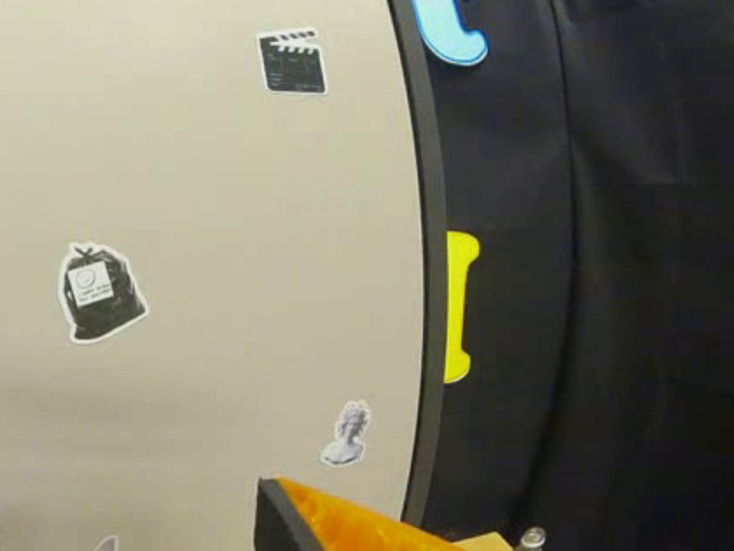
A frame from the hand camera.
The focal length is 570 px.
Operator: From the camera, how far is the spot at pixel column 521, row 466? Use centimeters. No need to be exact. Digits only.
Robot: 123
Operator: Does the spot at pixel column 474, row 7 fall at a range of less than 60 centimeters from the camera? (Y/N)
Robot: N.
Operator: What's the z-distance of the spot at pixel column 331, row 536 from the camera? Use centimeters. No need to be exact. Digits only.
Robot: 12
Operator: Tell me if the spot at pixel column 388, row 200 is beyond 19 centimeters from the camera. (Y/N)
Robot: Y.
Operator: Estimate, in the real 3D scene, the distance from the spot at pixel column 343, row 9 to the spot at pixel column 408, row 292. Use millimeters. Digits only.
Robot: 220
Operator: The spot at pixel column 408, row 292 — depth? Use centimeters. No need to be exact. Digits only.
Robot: 39
